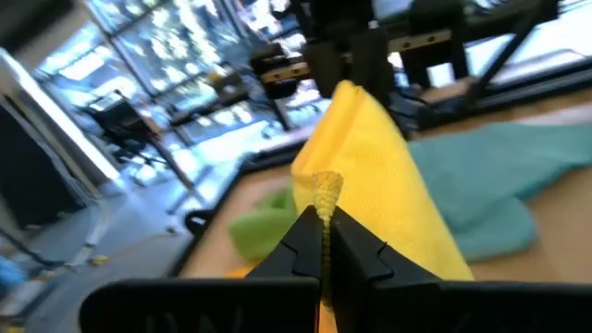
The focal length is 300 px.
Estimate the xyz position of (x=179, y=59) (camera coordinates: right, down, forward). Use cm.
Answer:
(-146.9, -136.3, 369.1)

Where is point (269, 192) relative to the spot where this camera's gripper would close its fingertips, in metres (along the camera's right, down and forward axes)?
(-0.071, 0.030, 0.524)

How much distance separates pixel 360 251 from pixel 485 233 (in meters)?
0.318

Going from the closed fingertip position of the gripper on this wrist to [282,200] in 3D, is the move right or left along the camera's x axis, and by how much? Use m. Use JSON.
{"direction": "left", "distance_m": 0.036}

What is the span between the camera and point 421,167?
0.426 meters

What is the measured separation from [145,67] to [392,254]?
4439 mm

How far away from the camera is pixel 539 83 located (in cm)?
49.4

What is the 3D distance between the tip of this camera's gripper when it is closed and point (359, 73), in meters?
0.171

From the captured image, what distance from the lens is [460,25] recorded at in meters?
0.239

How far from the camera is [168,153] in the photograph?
305.6 cm

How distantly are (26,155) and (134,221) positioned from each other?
2013 mm

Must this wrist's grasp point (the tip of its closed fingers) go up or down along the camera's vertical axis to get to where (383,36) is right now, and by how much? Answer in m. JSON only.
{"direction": "up", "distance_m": 0.126}

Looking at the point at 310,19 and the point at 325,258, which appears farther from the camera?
the point at 310,19

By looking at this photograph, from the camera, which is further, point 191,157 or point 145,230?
point 191,157

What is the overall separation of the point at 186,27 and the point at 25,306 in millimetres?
3106

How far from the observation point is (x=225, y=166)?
128.77 inches

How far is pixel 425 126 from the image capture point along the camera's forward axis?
1.803ft

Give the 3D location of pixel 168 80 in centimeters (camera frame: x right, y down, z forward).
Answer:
(-167.2, -115.7, 384.4)

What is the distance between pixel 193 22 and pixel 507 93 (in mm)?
3673

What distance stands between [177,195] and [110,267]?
3.033ft

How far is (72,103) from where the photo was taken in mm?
4104

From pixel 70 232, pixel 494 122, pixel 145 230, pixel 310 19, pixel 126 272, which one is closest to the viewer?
pixel 310 19

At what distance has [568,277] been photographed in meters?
0.270

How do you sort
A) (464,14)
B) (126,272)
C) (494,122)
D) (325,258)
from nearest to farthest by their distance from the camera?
(325,258)
(464,14)
(494,122)
(126,272)

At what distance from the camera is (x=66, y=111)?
413.2 cm

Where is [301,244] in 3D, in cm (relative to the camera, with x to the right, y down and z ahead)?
(0.1, 1.8, 7.4)

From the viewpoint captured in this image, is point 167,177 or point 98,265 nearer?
point 98,265
